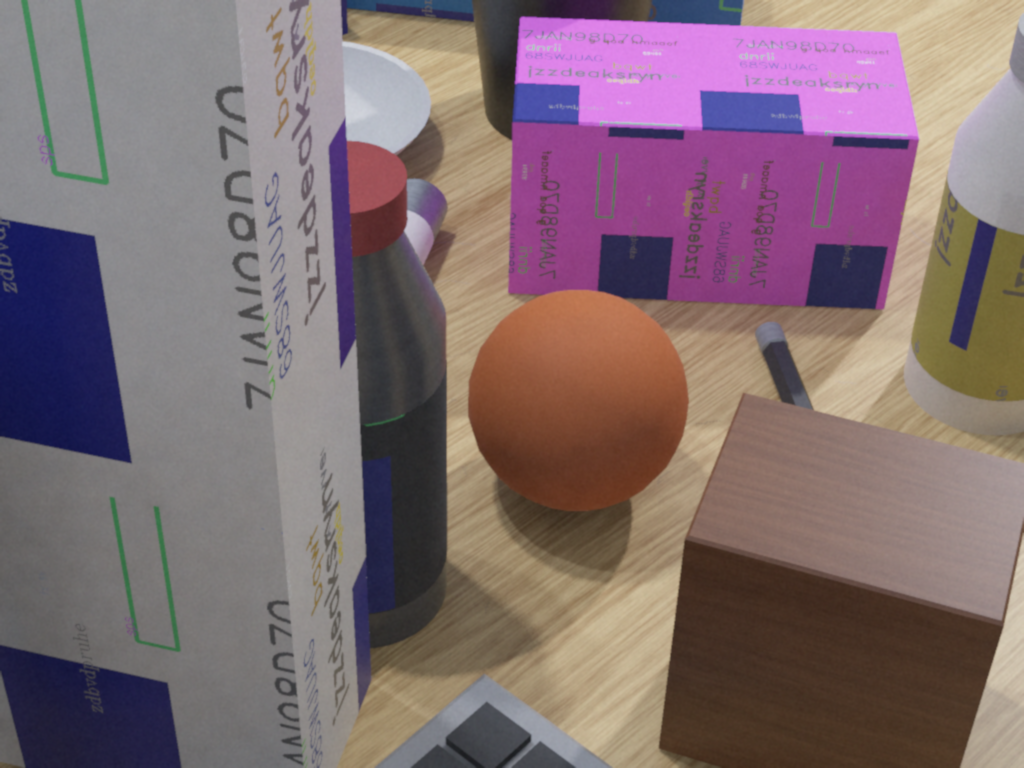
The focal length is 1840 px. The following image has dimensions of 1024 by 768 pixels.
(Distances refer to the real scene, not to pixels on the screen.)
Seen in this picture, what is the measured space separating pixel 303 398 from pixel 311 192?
0.048m

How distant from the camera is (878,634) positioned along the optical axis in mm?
443

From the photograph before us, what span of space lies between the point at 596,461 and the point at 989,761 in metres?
0.136

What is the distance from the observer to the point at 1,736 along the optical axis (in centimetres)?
48.5

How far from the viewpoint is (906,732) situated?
18.18 inches

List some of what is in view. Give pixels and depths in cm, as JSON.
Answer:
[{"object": "box", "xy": [709, 162], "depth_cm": 60.4}]

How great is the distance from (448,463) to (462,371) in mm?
44

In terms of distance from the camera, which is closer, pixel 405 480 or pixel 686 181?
pixel 405 480

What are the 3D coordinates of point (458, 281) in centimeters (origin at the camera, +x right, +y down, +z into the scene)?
(-1.9, -3.6, 65.0)

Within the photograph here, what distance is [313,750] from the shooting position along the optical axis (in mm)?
465

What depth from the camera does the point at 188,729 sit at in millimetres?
460

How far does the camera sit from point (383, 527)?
49.3 centimetres

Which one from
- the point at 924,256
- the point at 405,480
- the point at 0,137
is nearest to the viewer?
the point at 0,137

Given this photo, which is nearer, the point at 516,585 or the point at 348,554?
the point at 348,554

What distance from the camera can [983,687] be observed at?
0.442 m

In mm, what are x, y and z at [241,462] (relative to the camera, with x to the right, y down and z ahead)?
(-57, 17, 390)

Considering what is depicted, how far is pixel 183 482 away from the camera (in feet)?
1.308

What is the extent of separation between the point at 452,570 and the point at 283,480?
16.1 cm
